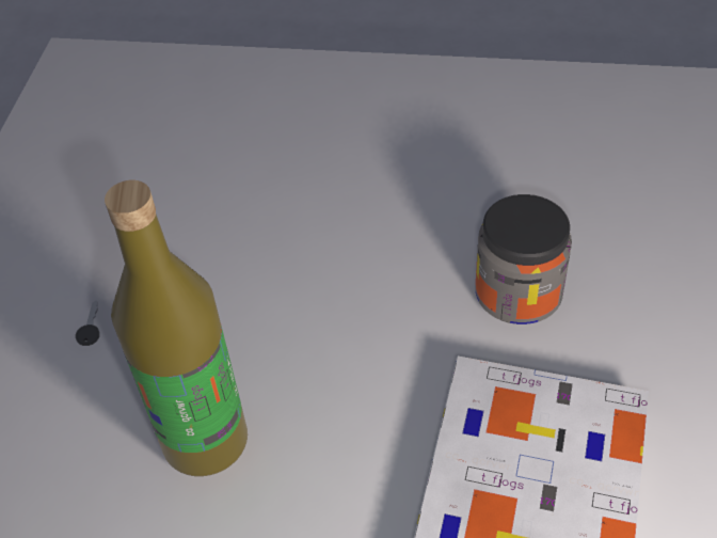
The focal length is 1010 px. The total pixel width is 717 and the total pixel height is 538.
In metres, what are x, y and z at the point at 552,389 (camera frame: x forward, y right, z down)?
(0.850, 0.163, 0.101)

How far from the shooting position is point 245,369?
0.92 m

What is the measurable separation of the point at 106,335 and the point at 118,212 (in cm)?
34.3

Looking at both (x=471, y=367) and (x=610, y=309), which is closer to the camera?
(x=471, y=367)

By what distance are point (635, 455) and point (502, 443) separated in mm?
105

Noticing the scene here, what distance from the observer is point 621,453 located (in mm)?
808

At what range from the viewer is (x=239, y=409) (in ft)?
2.74

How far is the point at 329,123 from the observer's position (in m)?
1.13

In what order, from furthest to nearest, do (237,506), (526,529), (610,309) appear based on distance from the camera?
1. (610,309)
2. (237,506)
3. (526,529)

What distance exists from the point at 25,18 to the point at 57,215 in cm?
145.1

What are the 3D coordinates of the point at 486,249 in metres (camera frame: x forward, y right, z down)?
(0.892, 0.113, -0.017)

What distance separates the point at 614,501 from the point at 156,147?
62.7 cm

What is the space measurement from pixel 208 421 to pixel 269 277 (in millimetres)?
229

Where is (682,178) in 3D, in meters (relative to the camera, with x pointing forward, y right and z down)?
(1.049, 0.335, -0.093)

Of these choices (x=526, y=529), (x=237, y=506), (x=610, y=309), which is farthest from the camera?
(x=610, y=309)

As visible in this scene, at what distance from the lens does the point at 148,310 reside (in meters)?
0.69

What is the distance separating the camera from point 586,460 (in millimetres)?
806

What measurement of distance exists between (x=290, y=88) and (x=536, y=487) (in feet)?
1.92

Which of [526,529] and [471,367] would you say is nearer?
[526,529]

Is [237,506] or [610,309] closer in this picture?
[237,506]

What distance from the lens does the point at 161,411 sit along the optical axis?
0.78m

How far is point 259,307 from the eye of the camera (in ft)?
3.17

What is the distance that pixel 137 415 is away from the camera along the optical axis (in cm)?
89.3
